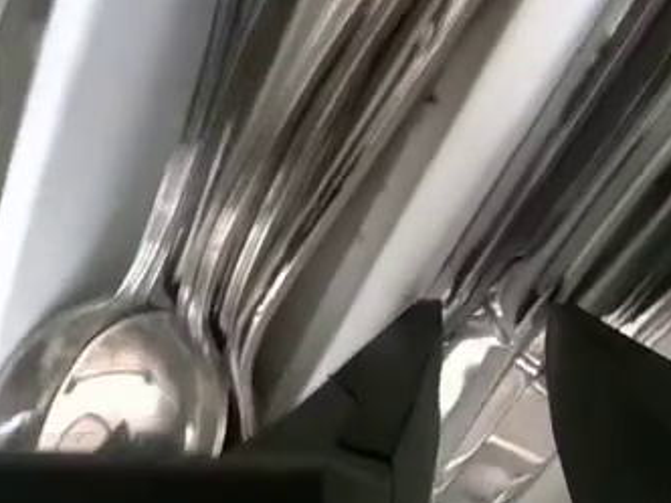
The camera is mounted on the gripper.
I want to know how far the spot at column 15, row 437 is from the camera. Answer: The spot at column 15, row 437 lies at roughly 5.2 inches from the camera.
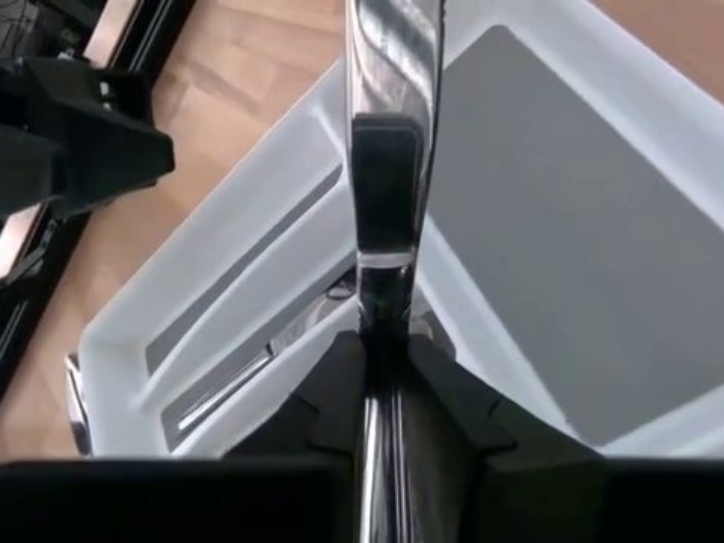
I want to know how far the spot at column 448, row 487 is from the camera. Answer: The spot at column 448, row 487 lies at roughly 2.9 inches from the camera.
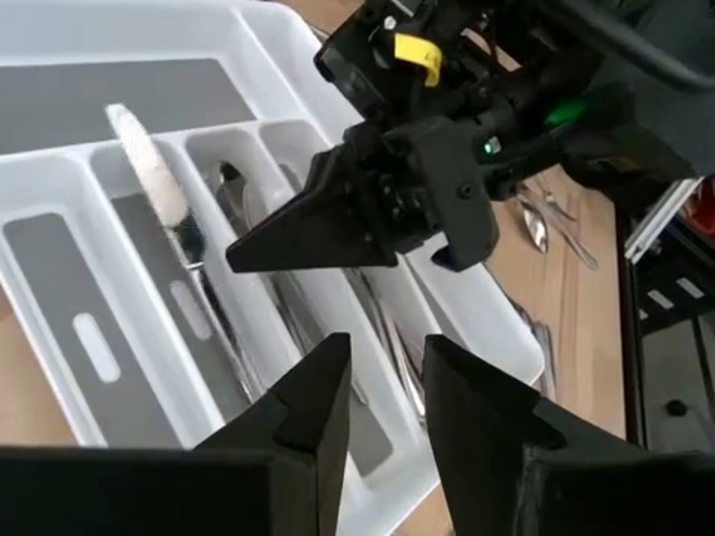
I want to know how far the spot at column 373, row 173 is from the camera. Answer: The spot at column 373, row 173 lies at roughly 8.5 inches from the camera.
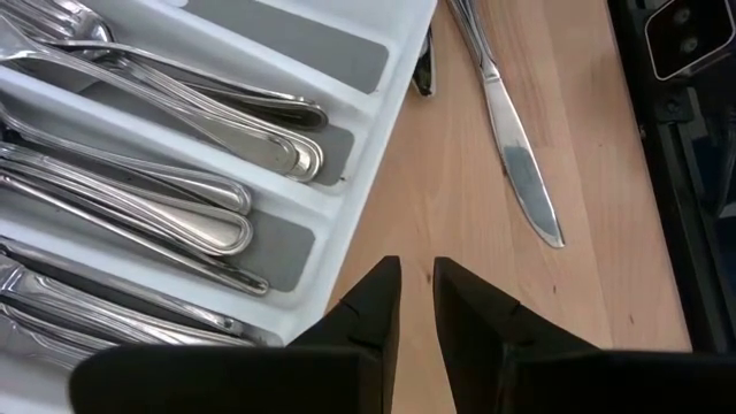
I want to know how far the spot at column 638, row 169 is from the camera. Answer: The spot at column 638, row 169 lies at roughly 8.9 inches from the camera.
